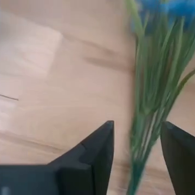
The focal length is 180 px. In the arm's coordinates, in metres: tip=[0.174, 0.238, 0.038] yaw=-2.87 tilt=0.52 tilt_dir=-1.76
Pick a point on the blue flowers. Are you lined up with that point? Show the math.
Blue flowers: pixel (166, 81)
Spot straight below the gripper: (120, 122)
Gap right in the picture ~ 0.042 m
Gap up in the picture ~ 0.037 m
Picture right, in the arm's axes = (cos(yaw), sin(yaw)) = (cos(-2.87), sin(-2.87)) = (-0.963, -0.268)
Picture up, in the arm's axes = (-sin(yaw), cos(yaw)) = (0.268, -0.963)
Move = gap right * picture right + gap up * picture up = 0.042 * (-0.963, -0.268) + 0.037 * (0.268, -0.963) = (-0.031, -0.047) m
Goal = tip + move = (0.174, 0.238) + (-0.031, -0.047) = (0.143, 0.191) m
Length of the move = sqrt((-0.031)**2 + (-0.047)**2) = 0.056 m
Lined up (within 0.02 m)? 0.056 >= 0.02, so no
